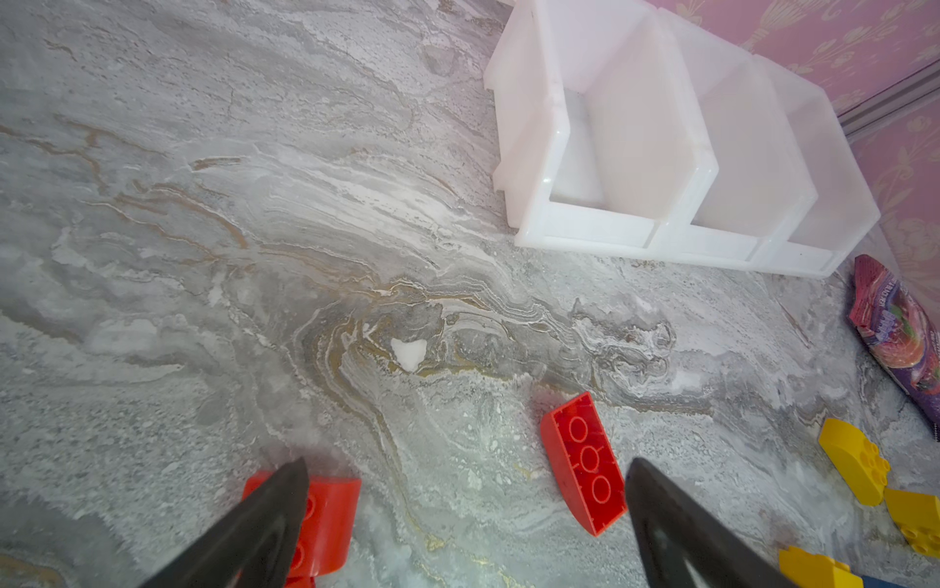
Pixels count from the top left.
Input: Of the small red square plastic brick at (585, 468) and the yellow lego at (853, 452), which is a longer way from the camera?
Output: the yellow lego
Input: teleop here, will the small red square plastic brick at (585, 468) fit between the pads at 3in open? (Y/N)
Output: Y
